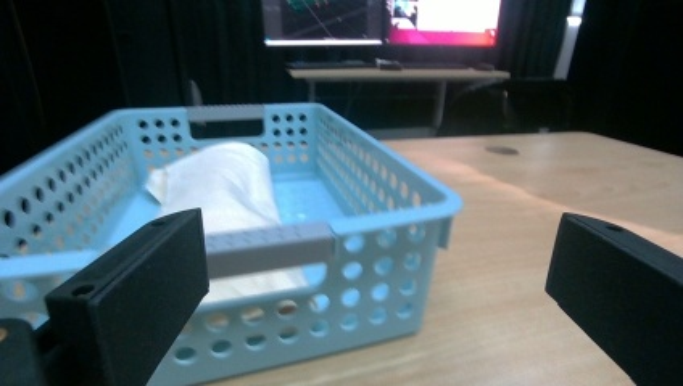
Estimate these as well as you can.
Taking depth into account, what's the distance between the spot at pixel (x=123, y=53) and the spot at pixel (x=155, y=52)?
Around 0.11 m.

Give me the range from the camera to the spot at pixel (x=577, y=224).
Around 0.08 m.

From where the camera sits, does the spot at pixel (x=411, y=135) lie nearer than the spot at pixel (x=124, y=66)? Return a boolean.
False

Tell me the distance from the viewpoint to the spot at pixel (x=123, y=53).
Around 1.29 m.

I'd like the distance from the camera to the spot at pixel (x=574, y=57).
Around 1.40 m.

